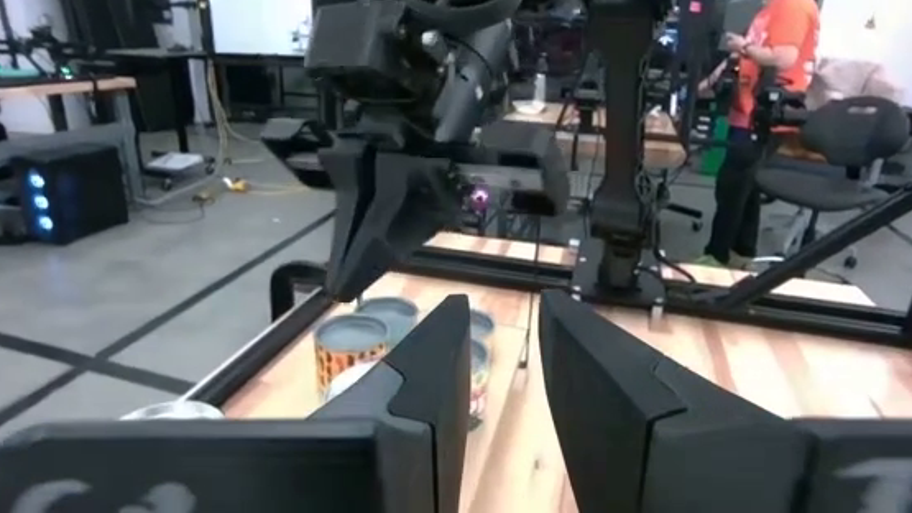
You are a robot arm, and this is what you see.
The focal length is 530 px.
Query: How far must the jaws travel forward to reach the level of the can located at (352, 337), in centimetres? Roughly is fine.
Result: 29 cm
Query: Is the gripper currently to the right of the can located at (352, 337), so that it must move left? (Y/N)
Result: Y
